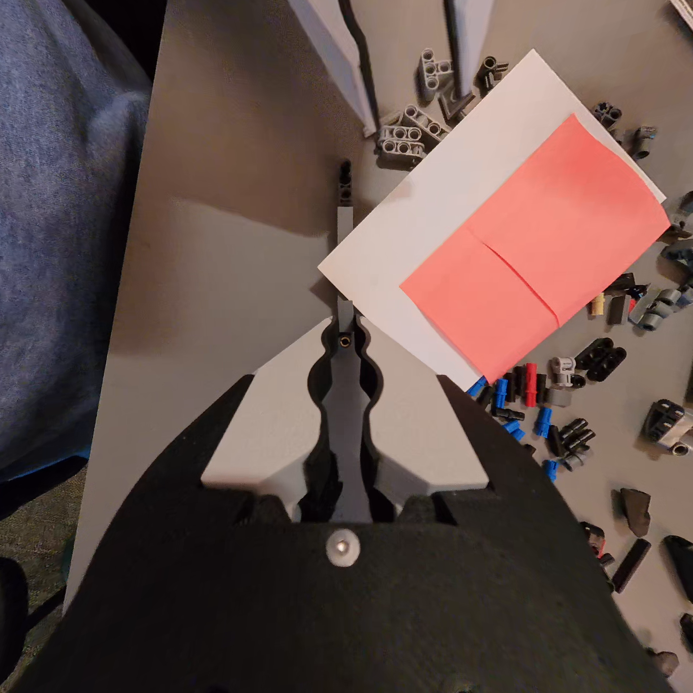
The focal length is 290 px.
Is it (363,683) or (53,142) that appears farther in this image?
(53,142)

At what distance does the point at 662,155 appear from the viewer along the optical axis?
0.166 m

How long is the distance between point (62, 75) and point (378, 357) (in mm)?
203

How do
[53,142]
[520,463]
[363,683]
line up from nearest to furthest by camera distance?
[363,683] < [520,463] < [53,142]

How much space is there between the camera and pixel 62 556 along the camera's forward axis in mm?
887

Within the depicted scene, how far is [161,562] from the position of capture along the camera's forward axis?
5.1 cm

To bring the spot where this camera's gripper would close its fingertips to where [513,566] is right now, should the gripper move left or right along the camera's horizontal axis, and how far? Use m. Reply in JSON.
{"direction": "right", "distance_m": 0.027}

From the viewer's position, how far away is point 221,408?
0.081m

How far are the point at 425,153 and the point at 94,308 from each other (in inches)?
8.02

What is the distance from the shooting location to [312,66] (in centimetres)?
16.7

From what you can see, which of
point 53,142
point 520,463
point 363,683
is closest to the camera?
point 363,683

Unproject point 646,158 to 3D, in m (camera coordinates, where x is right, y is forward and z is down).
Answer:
(0.171, 0.166, -0.107)

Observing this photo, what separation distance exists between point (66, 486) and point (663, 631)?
4.262ft

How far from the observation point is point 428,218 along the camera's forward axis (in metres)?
0.150

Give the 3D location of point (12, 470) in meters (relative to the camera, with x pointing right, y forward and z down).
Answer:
(-0.231, 0.201, 0.086)

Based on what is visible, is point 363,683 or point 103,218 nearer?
point 363,683

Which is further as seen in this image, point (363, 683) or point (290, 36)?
point (290, 36)

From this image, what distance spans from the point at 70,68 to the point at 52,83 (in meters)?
0.032

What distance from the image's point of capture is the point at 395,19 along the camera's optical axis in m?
0.168

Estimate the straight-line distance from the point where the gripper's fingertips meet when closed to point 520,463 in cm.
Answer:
10.3

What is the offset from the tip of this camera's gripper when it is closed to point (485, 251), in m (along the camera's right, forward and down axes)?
(0.071, -0.003, -0.034)

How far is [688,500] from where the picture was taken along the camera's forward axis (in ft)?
0.520

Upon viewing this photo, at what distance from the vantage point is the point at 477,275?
0.150 metres

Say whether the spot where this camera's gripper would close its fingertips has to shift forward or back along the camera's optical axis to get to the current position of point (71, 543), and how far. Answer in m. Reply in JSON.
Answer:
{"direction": "forward", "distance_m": 0.713}

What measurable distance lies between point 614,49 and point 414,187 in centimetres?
15.1

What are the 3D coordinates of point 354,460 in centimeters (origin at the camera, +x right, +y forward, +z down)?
(0.4, 16.0, 6.3)
